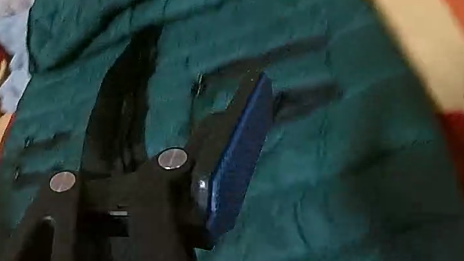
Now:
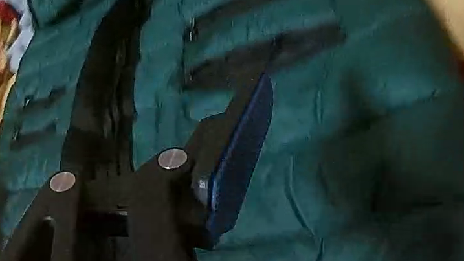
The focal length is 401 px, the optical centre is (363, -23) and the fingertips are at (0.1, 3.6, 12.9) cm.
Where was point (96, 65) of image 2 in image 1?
[104, 112]
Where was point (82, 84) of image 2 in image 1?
[91, 130]
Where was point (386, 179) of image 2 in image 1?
[381, 209]
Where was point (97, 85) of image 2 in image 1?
[106, 132]
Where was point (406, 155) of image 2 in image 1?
[397, 190]
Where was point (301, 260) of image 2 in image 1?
out of view
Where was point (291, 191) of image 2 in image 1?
[299, 221]
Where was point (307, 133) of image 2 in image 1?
[312, 174]
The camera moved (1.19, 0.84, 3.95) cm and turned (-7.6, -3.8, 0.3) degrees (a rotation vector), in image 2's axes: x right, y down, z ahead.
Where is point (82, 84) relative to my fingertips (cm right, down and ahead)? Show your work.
Match in image 1: (91, 130)
Lens distortion: large, but it has little effect on this depth
With the camera's turn undone = (91, 130) rotated by (7.6, 3.8, -0.3) degrees = (138, 68)
Shift in x = 138 - 82 = 56 px
Pixels from centre = 138 - 363 = -225 px
Depth = (focal length * move right - pixels from centre * move ahead) / shift = (401 * 1.19 - (-225) * 3.95) / 56 = (477.19 - (-888.75)) / 56 = 1365.94 / 56 = 24.4 cm
Right of the camera: about -21.5 cm
Down from the camera: about 8.2 cm
Offset = (right, down, depth) - fingertips = (-21.5, 8.2, 24.4) - (0.1, 3.6, 12.9) = (-21.6, 4.6, 11.5) cm
Between the fingers? no
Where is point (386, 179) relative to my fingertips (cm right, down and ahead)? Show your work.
Match in image 1: (381, 209)
Lens distortion: too large to triangulate
Depth by eye: about 15.0 cm
Right of the camera: about 1.0 cm
Down from the camera: about 8.3 cm
Offset = (right, down, depth) - fingertips = (1.0, 8.3, 15.0) - (0.1, 3.6, 12.9) = (0.9, 4.7, 2.1) cm
Between the fingers? no
